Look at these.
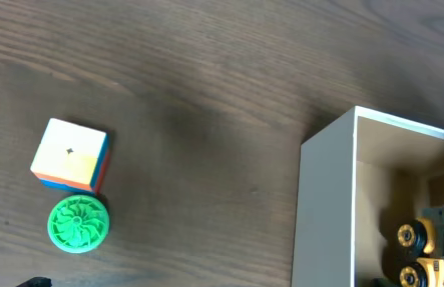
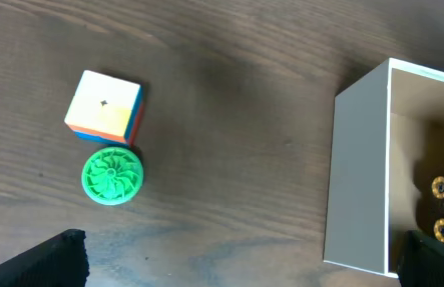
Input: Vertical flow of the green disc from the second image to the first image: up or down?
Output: down
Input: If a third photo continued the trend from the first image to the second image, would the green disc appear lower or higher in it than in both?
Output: higher
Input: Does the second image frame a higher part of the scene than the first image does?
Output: no
